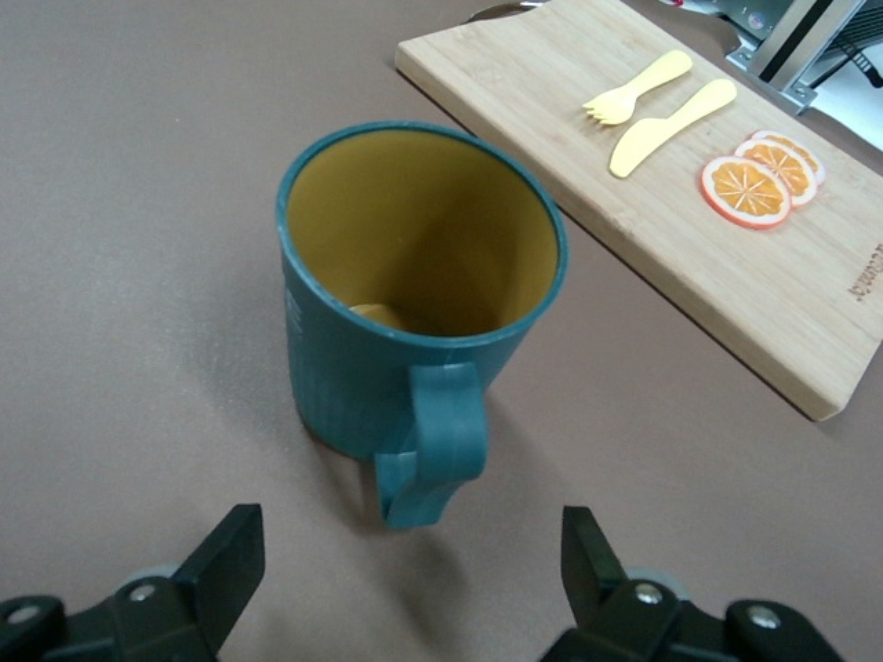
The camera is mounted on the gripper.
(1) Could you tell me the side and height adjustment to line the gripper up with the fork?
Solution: 11.8 cm right; 19.5 cm up.
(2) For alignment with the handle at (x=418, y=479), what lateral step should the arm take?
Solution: 0.4 cm right.
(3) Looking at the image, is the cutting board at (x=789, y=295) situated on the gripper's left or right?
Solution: Right.
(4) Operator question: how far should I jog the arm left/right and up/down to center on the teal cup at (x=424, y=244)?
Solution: 0.2 cm right; 9.4 cm up.
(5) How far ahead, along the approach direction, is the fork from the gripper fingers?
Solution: Approximately 20.0 cm.
